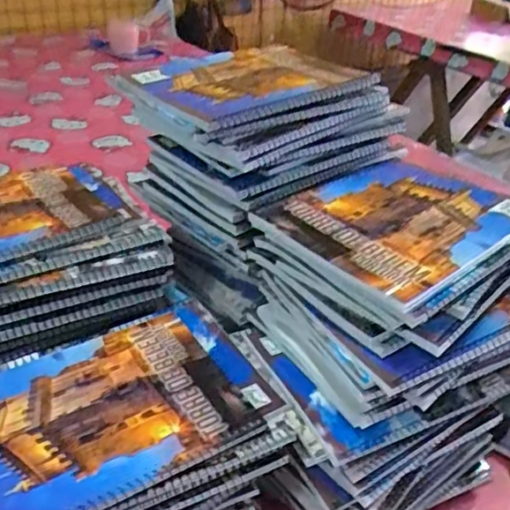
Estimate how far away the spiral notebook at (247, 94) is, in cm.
55.2
